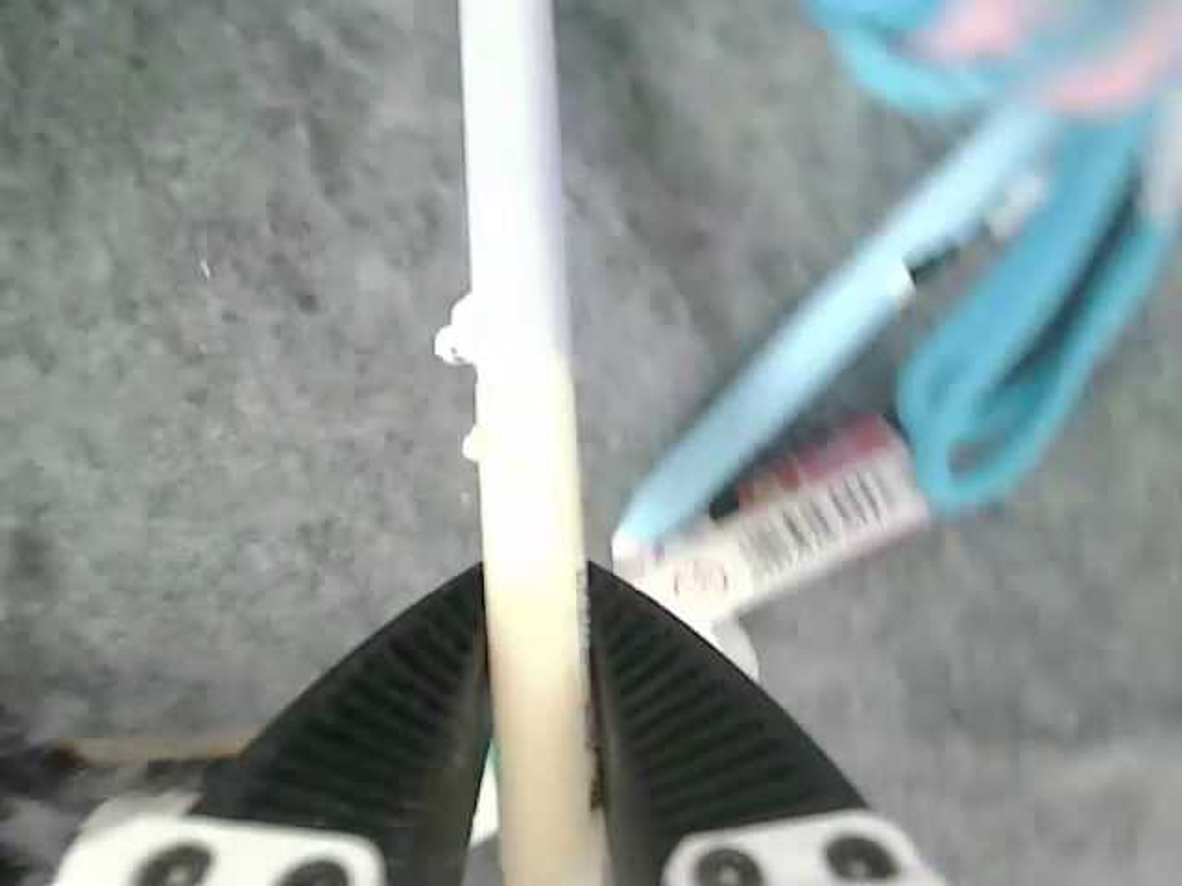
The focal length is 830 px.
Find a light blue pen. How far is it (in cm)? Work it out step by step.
Pixel: (809, 349)
Edge pixels: (614, 552), (1040, 112)
Size in the image = √((1040 - 614)² + (552 - 112)²) = 612 px
Real size ≈ 10.3 cm
Depth = focal length · real size / size in the image = 830 · 10.3 / 612 = 14.0 cm
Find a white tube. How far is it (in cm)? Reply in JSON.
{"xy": [530, 512], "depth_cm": 11.2}
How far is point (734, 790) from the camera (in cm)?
8.7
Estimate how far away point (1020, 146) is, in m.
0.129
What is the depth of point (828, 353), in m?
0.143
